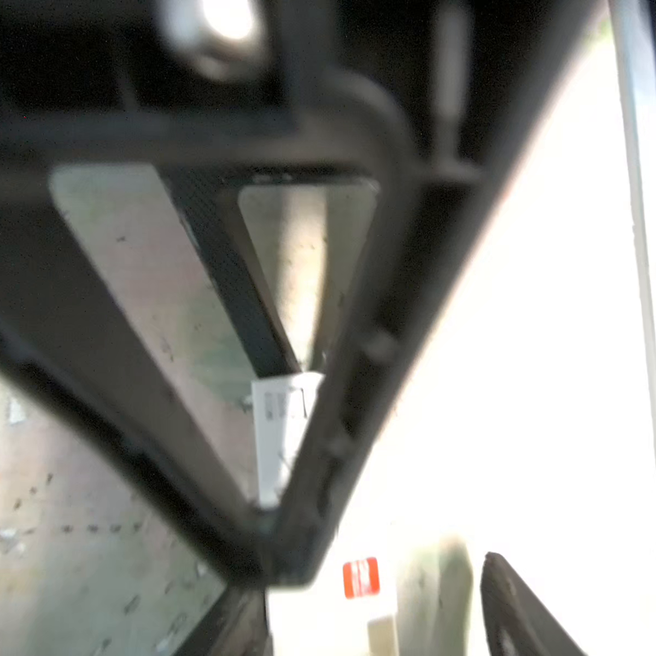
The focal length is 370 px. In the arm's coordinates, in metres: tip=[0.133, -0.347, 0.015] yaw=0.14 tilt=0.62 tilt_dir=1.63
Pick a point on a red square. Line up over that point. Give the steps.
Red square: at (363, 570)
Going straight down, the gripper lands at: (367, 558)
Gap right in the image: about -0.001 m
Gap up in the image: about -0.002 m
Image right, in the arm's axes = (cos(yaw), sin(yaw)) = (cos(0.14), sin(0.14)) = (0.990, 0.140)
Image up, in the arm's axes = (-sin(yaw), cos(yaw)) = (-0.140, 0.990)
Move = gap right * image right + gap up * image up = -0.001 * (0.990, 0.140) + (-0.002) * (-0.140, 0.990) = (-0.001, -0.002) m
Target = tip + move = (0.133, -0.347) + (-0.001, -0.002) = (0.132, -0.349) m
Distance to move = sqrt((-0.001)^2 + (-0.002)^2) = 0.002 m
Already lined up (within 0.02 m)? 0.002 < 0.02, so yes
